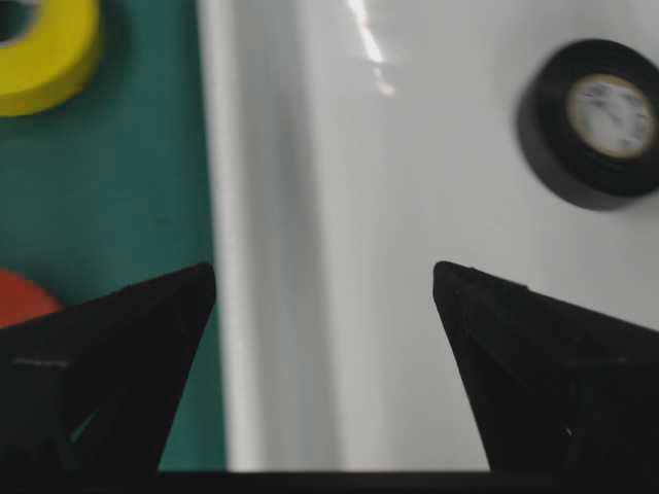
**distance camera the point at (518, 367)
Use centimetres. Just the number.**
10.5

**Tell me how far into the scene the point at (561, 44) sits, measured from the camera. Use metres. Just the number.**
0.302

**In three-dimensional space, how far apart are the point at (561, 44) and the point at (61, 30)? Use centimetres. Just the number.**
21.3

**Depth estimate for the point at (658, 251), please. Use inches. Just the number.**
11.2

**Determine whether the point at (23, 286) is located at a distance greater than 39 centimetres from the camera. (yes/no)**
No

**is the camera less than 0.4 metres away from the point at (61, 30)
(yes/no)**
Yes

